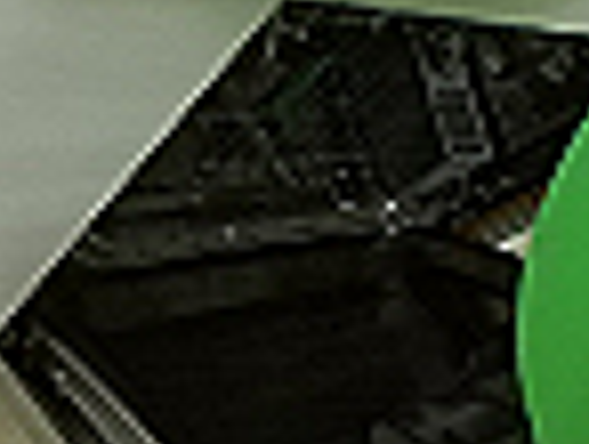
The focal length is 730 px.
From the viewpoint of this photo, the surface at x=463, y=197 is 93 centimeters away.
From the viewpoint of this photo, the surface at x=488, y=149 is 88 centimeters away.
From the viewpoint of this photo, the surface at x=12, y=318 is 66 centimeters away.
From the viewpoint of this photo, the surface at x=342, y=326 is 76 centimeters away.
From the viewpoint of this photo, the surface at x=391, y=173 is 95 centimeters away.
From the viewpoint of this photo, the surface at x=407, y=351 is 74 centimeters away.
